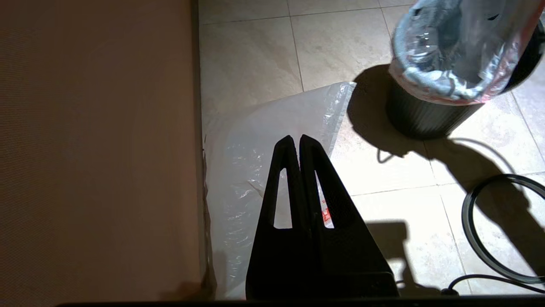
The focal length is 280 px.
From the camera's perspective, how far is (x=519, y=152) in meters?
0.743

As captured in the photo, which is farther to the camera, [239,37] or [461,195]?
[239,37]

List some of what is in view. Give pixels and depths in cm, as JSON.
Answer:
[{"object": "new bag", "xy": [251, 170], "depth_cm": 47.6}]

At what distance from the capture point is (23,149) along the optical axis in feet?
0.608

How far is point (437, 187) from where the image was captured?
0.721 meters

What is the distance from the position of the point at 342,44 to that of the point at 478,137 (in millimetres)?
483

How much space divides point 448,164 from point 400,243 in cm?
25.6

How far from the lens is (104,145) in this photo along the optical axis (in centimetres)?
27.1

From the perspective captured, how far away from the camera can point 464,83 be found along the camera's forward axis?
50.4 centimetres

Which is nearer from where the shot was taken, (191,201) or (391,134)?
(191,201)

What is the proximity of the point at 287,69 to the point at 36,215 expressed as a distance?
0.781 meters

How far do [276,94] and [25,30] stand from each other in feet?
2.206

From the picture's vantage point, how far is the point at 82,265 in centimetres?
21.9

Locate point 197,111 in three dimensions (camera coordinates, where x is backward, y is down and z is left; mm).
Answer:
(-762, -132, 198)

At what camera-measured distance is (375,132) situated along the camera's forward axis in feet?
2.564

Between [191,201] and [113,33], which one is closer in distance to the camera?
[113,33]

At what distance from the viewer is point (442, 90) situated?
20.09 inches

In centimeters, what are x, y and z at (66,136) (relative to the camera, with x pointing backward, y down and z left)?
(-21.9, -1.8, 16.0)
